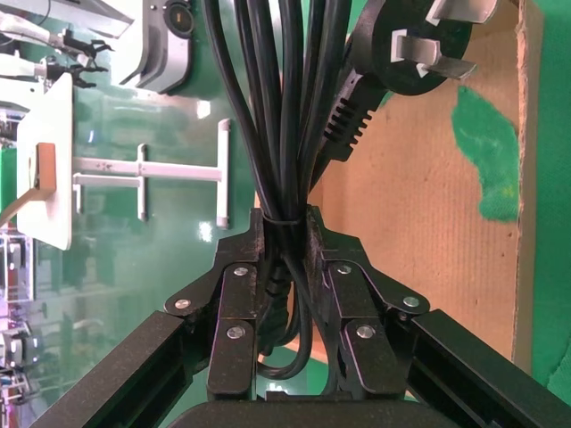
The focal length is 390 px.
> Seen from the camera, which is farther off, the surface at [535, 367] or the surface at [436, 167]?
For the surface at [535, 367] versus the surface at [436, 167], the deeper object is the surface at [436, 167].
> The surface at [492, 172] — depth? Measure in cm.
From where the picture was taken, the surface at [492, 172] is about 27.0 cm away.
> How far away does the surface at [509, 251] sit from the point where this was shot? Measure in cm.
The z-distance from the camera to the surface at [509, 251] is 26.3 cm.
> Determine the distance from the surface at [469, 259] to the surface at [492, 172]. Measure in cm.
The distance separating the surface at [469, 259] and the surface at [492, 172] is roughly 6.2 cm.
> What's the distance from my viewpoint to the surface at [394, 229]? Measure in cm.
Measured from the camera, the surface at [394, 229] is 32.2 cm away.
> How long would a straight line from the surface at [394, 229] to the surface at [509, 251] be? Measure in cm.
A string stretched from the surface at [394, 229] to the surface at [509, 251] would measure 8.4 cm.
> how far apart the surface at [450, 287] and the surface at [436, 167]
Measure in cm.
The estimated distance from the surface at [436, 167] to the surface at [450, 287] is 9.0 cm.
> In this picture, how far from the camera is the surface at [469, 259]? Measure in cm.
From the viewpoint of this photo, the surface at [469, 259] is 28.1 cm away.
